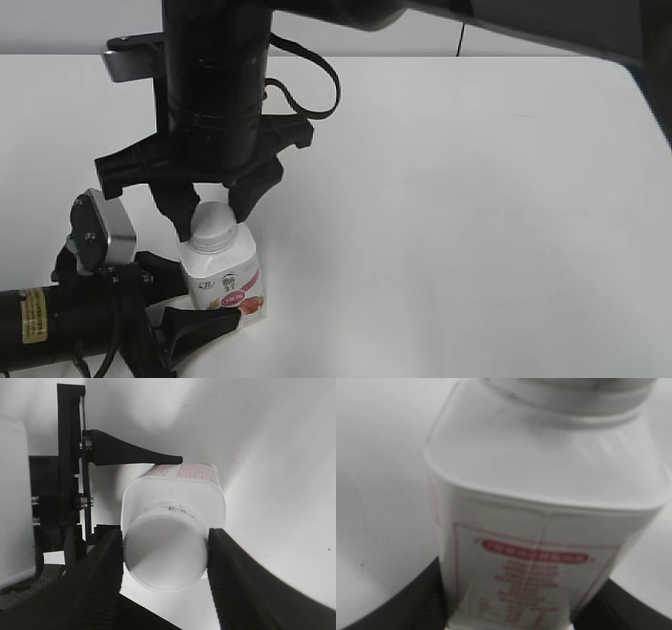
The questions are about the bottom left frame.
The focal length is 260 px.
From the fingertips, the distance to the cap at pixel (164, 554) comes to 0.7 centimeters.
